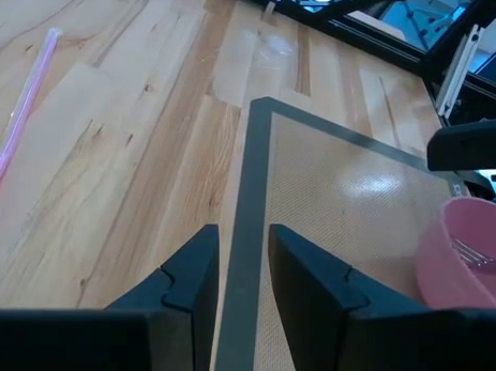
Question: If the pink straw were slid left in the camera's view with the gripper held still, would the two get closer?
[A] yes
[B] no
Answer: [B] no

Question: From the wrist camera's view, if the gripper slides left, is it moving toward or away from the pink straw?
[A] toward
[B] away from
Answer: [A] toward

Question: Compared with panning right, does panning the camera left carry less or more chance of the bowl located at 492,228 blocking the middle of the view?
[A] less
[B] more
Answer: [A] less

